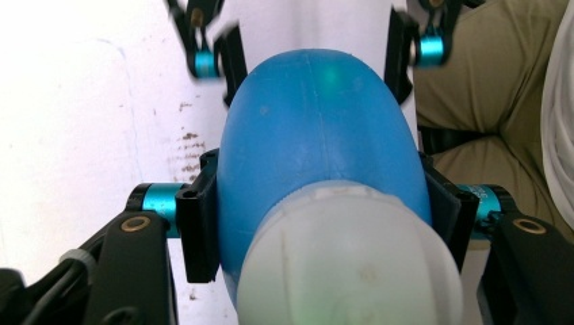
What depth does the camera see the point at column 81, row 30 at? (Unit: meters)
~0.321 meters
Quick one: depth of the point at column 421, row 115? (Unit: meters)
~0.460 meters
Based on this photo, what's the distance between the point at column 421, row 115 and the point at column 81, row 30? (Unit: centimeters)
~46.5 centimeters
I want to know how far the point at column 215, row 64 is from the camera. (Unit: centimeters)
~15.5 centimeters
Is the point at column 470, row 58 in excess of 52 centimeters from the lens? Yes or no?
no
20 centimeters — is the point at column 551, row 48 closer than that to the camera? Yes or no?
no
